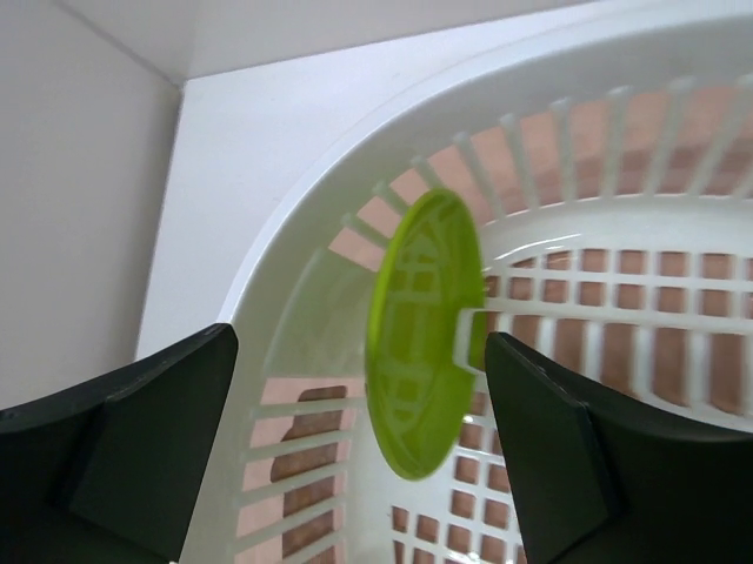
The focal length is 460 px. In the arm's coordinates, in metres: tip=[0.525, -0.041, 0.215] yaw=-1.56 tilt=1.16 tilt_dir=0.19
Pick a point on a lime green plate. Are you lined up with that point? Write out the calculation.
Lime green plate: at (422, 330)
Going straight down, the gripper lands at: (456, 367)
Offset right in the image ≈ -0.006 m
Offset up in the image ≈ 0.016 m
Image right, in the arm's axes = (cos(yaw), sin(yaw)) = (cos(-1.56), sin(-1.56)) = (0.011, -1.000)
Image up, in the arm's axes = (-sin(yaw), cos(yaw)) = (1.000, 0.011)
Move = offset right · image right + offset up · image up = -0.006 · (0.011, -1.000) + 0.016 · (1.000, 0.011) = (0.016, 0.006) m
New position = tip + move = (0.525, -0.041) + (0.016, 0.006) = (0.541, -0.035) m
Distance to move = √(0.016² + 0.006²) = 0.017 m
Lined up (within 0.02 m)? 0.017 < 0.02, so yes
